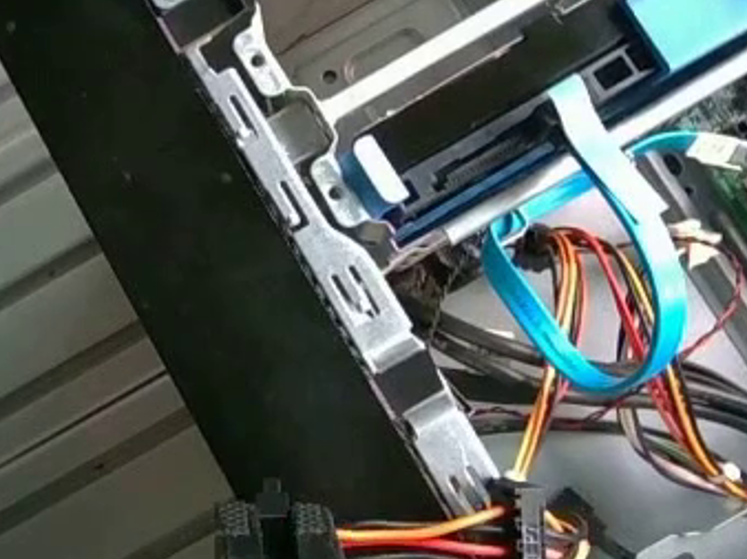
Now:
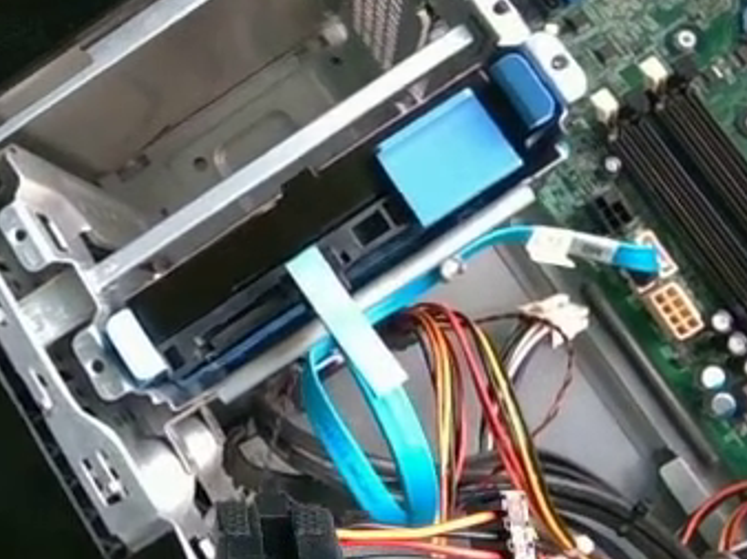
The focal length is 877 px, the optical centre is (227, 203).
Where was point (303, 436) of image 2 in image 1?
[463, 326]
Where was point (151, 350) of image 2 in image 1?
[394, 176]
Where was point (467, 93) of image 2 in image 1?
out of view
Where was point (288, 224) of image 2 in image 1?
[526, 66]
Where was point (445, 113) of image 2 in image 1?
out of view
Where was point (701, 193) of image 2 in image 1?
out of view
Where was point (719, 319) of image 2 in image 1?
out of view
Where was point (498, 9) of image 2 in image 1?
out of view
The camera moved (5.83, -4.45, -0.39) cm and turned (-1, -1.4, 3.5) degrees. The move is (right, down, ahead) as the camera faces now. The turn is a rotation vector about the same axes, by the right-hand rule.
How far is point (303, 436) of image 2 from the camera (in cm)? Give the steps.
Match in image 1: (463, 326)
Lens distortion: small
Without the rotation = (463, 326) rotated by (1, 1.4, -3.5) degrees = (492, 296)
Shift in x = 492 - 303 = 189 px
Pixels from centre = 492 - 227 = 265 px
Depth = (focal length * move right - pixels from centre * move ahead) / shift = (877 * 5.83 - 265 * (-0.39)) / 189 = (5112.91 - (-103.35)) / 189 = 5216.26 / 189 = 27.6 cm
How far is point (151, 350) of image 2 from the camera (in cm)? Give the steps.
Match in image 1: (394, 176)
Lens distortion: small
Without the rotation = (394, 176) rotated by (1, 1.4, -3.5) degrees = (414, 150)
Shift in x = 414 - 151 = 263 px
Pixels from centre = 414 - 227 = 187 px
Depth = (focal length * move right - pixels from centre * move ahead) / shift = (877 * 5.83 - 187 * (-0.39)) / 263 = (5112.91 - (-72.93)) / 263 = 5185.84 / 263 = 19.7 cm
